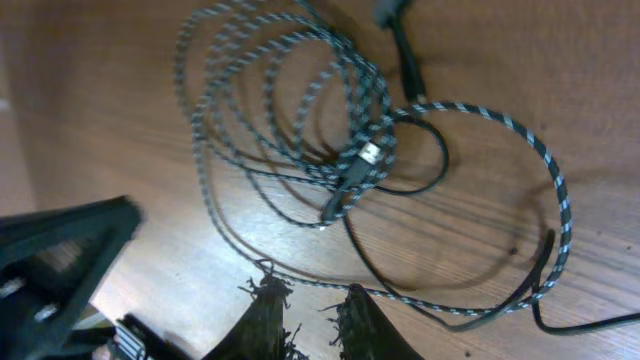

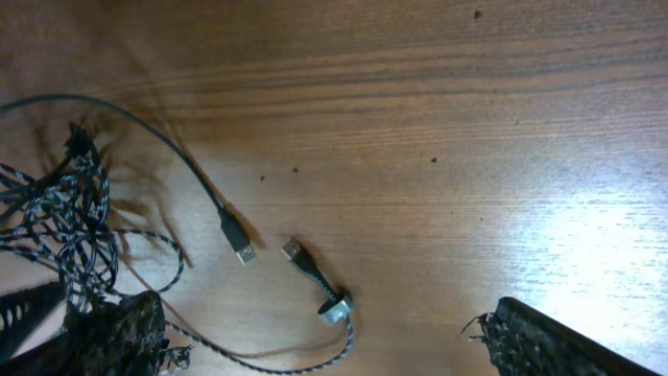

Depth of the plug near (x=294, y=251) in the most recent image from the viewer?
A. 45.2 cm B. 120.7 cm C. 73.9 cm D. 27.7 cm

D. 27.7 cm

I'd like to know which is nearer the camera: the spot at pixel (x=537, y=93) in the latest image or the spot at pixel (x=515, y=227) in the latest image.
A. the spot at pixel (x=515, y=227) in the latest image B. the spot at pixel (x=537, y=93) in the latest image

B. the spot at pixel (x=537, y=93) in the latest image

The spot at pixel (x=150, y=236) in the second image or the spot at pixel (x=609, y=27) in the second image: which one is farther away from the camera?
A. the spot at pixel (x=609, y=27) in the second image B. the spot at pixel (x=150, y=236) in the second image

B. the spot at pixel (x=150, y=236) in the second image

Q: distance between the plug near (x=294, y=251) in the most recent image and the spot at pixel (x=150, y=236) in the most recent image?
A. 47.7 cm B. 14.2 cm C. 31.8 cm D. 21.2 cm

B. 14.2 cm

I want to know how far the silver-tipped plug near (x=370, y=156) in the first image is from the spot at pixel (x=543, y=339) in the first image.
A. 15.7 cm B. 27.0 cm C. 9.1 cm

A. 15.7 cm

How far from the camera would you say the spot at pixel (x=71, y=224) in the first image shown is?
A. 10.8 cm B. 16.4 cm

B. 16.4 cm

